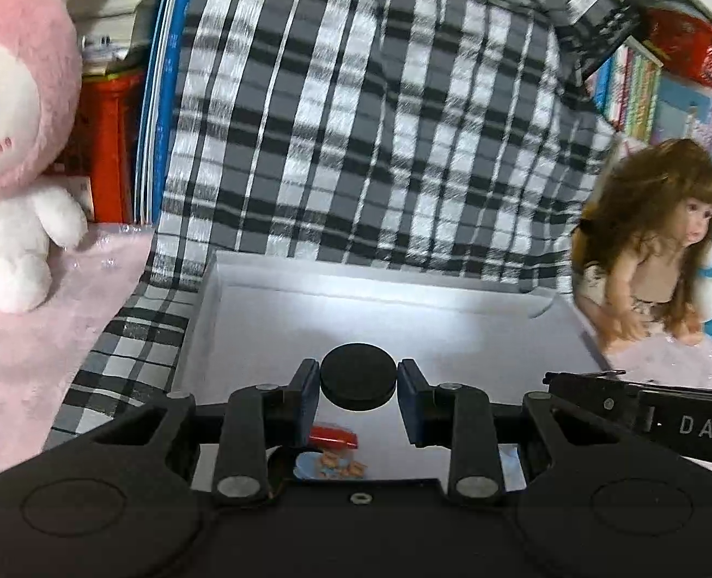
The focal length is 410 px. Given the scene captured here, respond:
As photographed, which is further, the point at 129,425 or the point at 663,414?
the point at 663,414

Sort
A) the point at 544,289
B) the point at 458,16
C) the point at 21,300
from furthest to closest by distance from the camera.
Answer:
the point at 544,289
the point at 458,16
the point at 21,300

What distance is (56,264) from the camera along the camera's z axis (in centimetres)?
27.0

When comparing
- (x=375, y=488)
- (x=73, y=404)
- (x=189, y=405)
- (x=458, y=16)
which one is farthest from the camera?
(x=458, y=16)

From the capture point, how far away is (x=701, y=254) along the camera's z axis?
14.11 inches

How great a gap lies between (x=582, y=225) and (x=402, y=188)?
252 millimetres

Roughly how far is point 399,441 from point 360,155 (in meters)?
0.20

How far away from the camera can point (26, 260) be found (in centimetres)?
21.8

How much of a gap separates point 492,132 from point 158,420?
0.33 metres

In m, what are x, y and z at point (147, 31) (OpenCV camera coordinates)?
(-0.167, -0.202, 0.244)

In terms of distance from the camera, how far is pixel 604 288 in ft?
1.24

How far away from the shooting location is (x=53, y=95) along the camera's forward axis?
0.17m

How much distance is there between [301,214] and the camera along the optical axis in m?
0.30

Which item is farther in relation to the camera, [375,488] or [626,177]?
[626,177]

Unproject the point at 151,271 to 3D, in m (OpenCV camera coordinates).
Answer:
(-0.158, -0.012, 0.286)

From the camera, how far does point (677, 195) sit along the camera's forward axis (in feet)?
1.00

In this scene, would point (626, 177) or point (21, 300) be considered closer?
point (21, 300)

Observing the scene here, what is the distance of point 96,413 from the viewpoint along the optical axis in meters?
0.18

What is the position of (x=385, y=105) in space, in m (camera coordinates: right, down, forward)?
(0.023, -0.140, 0.289)

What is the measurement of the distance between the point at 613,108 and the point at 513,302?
317mm

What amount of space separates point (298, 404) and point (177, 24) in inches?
11.99

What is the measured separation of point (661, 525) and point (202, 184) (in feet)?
1.01

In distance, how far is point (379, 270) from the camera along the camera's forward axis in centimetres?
31.0
